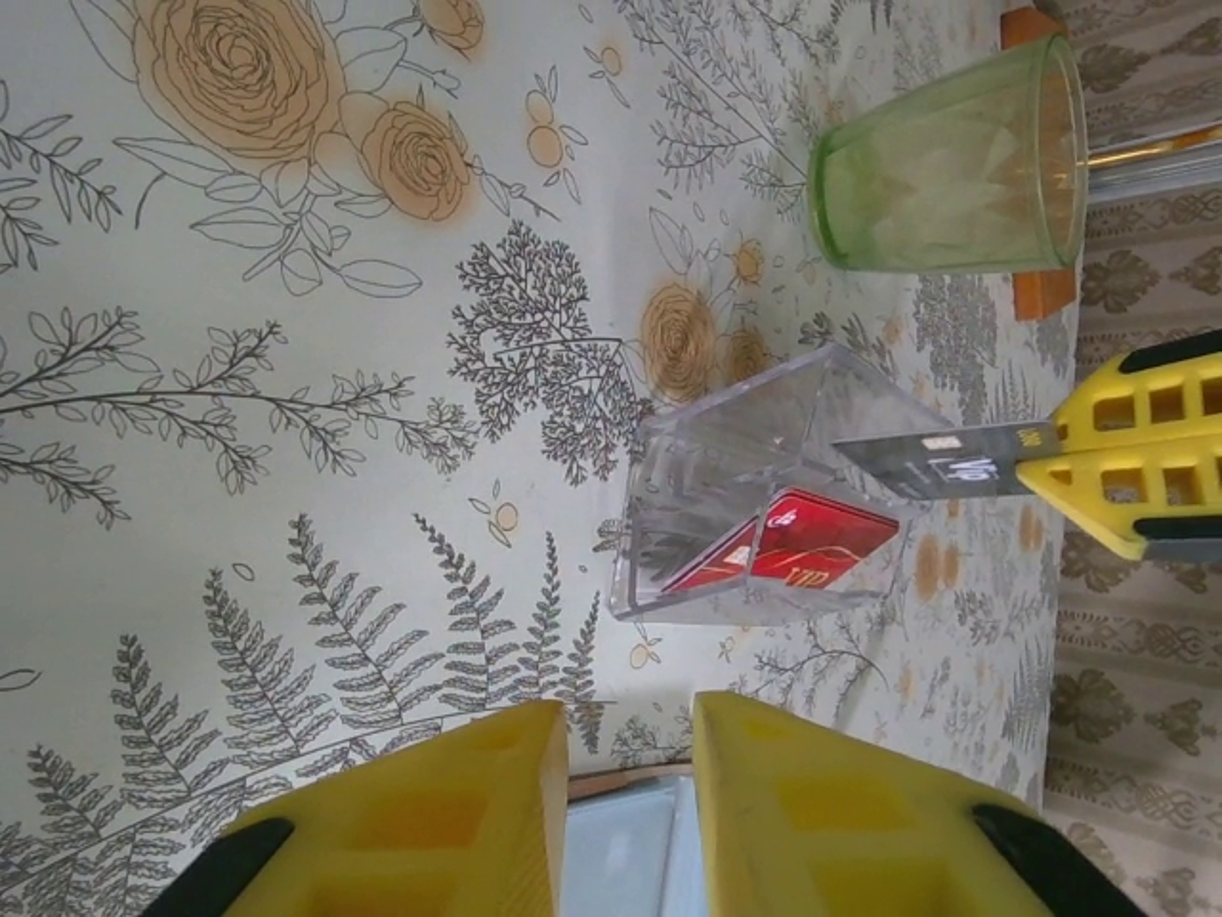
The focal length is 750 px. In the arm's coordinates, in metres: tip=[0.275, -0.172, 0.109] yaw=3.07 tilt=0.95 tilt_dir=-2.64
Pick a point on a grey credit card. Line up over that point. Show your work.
Grey credit card: at (969, 459)
Going straight down, the gripper lands at: (288, 629)
Error right in the image ≈ 0.157 m
Error up in the image ≈ 0.033 m
Image right, in the arm's axes = (cos(yaw), sin(yaw)) = (cos(3.07), sin(3.07)) = (-0.997, 0.072)
Image up, in the arm's axes = (-sin(yaw), cos(yaw)) = (-0.072, -0.997)
Move = error right × image right + error up × image up = 0.157 × (-0.997, 0.072) + 0.033 × (-0.072, -0.997) = (-0.159, -0.022) m
New position = tip + move = (0.275, -0.172) + (-0.159, -0.022) = (0.116, -0.194) m
Distance to move = √((-0.159)² + (-0.022)²) = 0.161 m
Already lined up (within 0.02 m)? 0.161 ≥ 0.02, so no
